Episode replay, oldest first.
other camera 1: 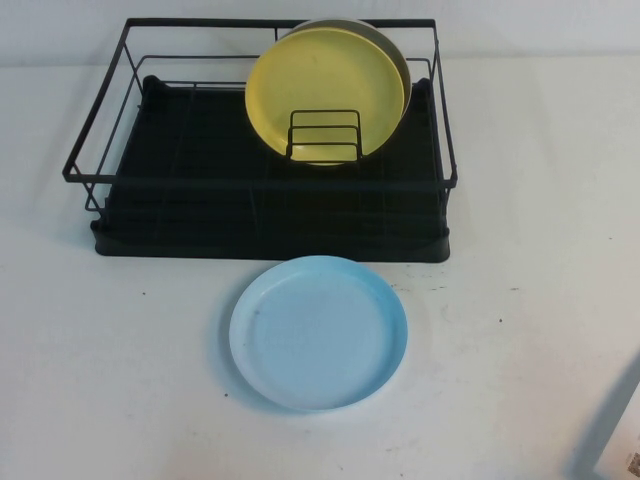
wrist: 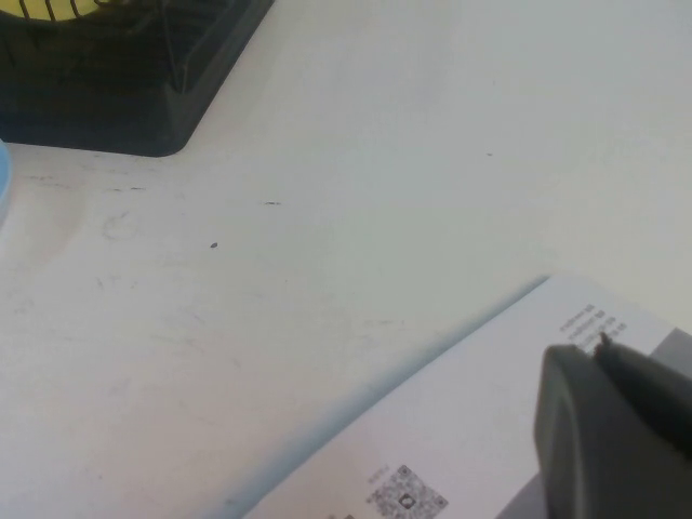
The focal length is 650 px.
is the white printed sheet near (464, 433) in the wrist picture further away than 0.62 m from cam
No

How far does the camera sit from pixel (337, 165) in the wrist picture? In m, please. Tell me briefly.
It's 0.402 m away.

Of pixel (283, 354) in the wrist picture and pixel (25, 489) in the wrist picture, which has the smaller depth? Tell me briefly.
Pretty sure it's pixel (25, 489) in the wrist picture.

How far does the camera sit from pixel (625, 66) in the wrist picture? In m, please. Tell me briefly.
Roughly 0.514 m.

